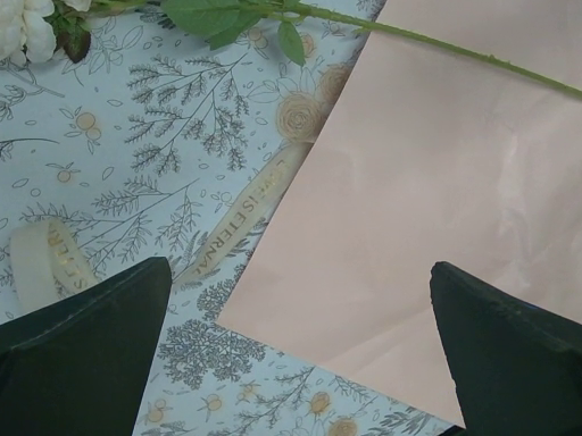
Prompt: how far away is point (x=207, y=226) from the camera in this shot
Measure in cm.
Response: 35.1

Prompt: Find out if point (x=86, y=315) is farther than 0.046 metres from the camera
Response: Yep

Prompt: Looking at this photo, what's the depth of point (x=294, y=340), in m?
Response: 0.381

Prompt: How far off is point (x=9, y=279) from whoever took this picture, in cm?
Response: 32.5

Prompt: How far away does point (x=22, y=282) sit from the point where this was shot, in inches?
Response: 12.1

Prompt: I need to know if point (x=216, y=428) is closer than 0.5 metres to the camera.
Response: Yep

